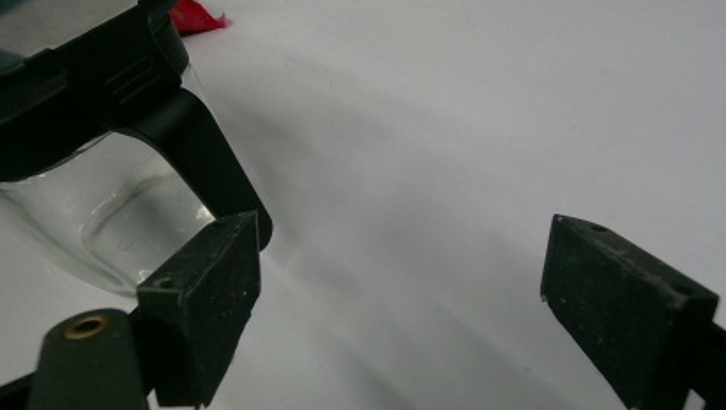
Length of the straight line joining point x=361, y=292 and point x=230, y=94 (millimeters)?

Approximately 166mm.

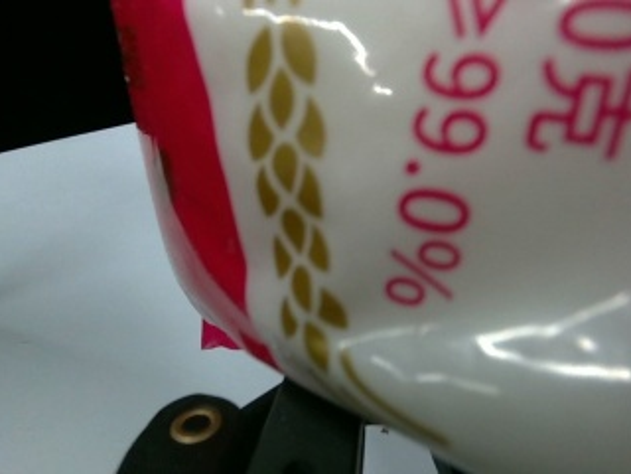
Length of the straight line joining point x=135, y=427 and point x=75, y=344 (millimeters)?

Approximately 61mm.

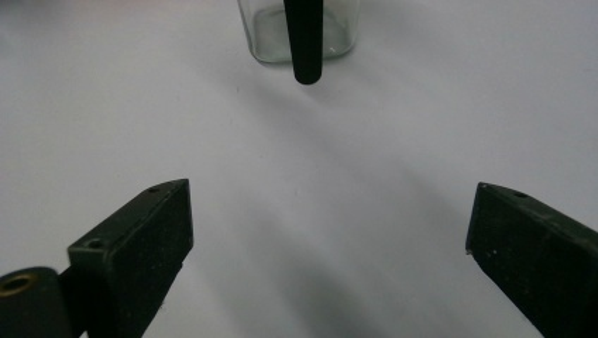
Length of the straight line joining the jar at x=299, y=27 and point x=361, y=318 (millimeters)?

Approximately 137mm.

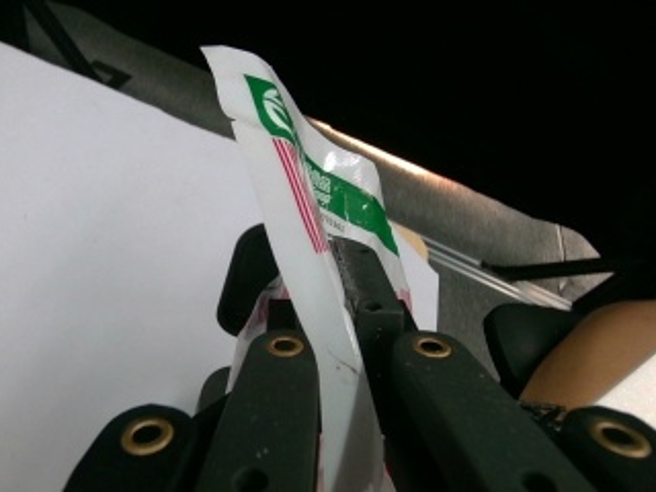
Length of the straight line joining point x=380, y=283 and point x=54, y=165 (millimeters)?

Approximately 376mm.

